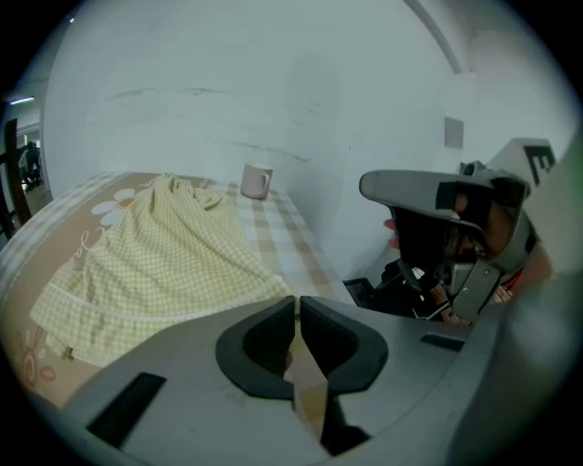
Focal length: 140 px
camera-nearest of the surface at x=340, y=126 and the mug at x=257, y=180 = mug at x=257, y=180
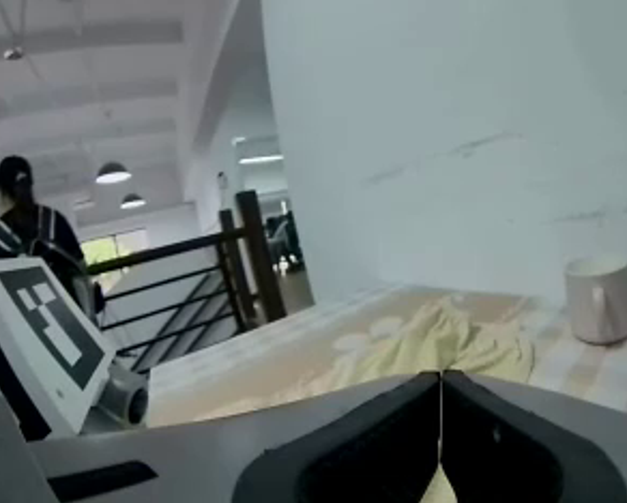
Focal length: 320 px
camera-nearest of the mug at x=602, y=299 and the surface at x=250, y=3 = mug at x=602, y=299
